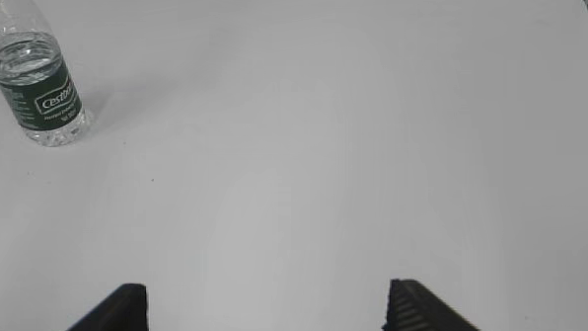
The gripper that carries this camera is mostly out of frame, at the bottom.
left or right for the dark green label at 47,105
left
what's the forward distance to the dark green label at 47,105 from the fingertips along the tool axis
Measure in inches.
13.0 in
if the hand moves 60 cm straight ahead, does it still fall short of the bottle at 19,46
no
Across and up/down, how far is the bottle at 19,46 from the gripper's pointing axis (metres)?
left 0.192 m, up 0.035 m
